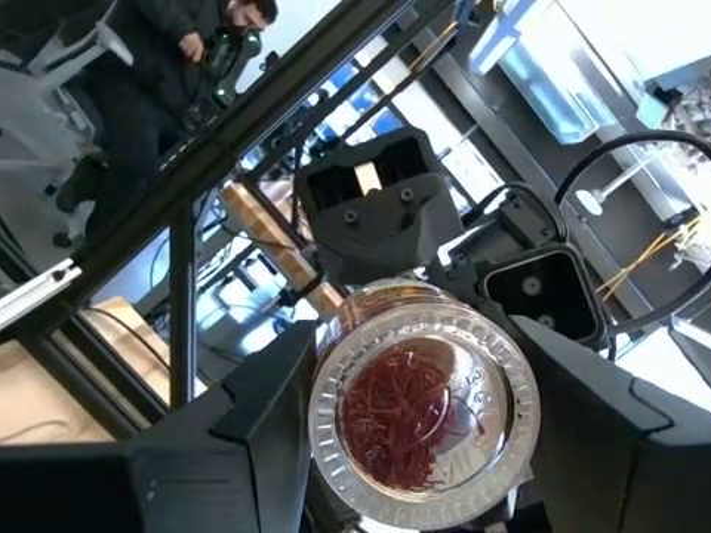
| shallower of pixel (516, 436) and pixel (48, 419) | Pixel (516, 436). |
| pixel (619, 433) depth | 6.7 cm. |
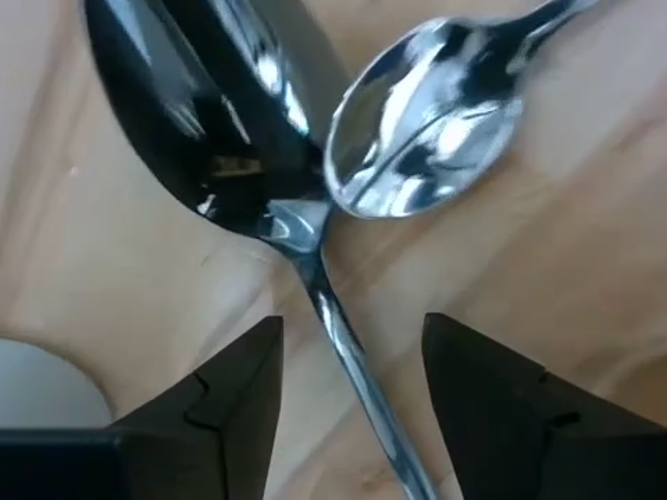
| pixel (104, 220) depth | 9.9 cm. |
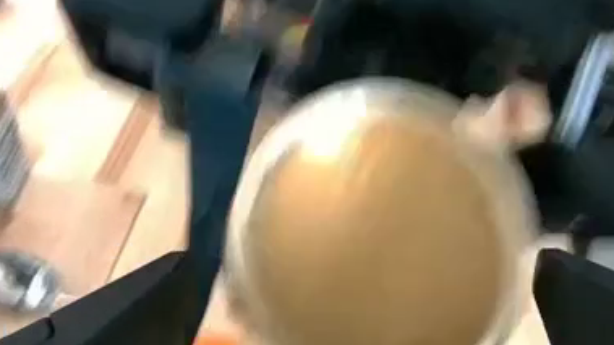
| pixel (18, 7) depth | 49.9 cm. |
